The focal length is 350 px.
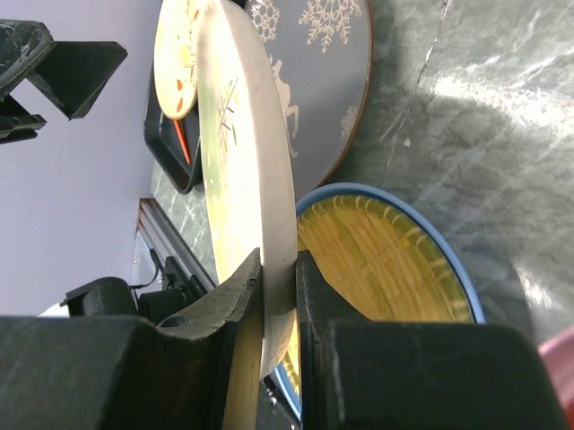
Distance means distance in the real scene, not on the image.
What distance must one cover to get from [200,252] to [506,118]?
41.3cm

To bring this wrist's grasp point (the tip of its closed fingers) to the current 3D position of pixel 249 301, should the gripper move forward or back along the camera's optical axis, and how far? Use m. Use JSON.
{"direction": "back", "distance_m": 0.060}

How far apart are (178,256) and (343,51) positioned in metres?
0.426

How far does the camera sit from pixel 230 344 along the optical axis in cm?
6.5

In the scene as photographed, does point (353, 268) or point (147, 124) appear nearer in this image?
point (353, 268)

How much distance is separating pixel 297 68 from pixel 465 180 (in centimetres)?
18.0

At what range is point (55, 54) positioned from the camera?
276 mm

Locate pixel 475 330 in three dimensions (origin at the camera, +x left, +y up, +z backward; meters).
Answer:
(-0.017, -0.011, -0.033)

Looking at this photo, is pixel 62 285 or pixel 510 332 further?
pixel 62 285

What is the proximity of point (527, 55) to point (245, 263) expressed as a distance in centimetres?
17.8

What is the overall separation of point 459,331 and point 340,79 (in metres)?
0.257

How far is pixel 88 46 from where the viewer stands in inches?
10.82

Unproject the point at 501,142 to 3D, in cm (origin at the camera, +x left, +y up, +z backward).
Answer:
(-11.3, 3.8, -18.9)

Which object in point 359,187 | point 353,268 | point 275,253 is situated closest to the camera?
point 275,253

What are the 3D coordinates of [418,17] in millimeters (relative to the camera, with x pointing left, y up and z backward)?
(-81, 127, -227)

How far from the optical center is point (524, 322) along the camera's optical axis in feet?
0.596

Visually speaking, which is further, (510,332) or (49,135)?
(49,135)

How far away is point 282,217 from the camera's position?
0.389 feet

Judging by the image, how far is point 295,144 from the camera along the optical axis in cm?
31.2

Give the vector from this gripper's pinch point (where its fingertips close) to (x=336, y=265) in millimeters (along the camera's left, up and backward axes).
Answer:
(-38, -21, -115)

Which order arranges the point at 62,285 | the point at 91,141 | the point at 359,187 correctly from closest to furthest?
the point at 359,187 → the point at 91,141 → the point at 62,285

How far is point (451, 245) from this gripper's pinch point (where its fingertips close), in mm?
118

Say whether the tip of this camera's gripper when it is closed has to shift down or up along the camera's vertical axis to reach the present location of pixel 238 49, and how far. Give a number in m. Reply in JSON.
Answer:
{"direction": "up", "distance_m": 0.076}

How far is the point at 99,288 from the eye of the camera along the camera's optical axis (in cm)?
44.1

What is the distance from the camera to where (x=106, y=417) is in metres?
0.030

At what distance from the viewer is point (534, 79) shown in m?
0.176

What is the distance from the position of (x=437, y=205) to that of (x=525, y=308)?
73 mm
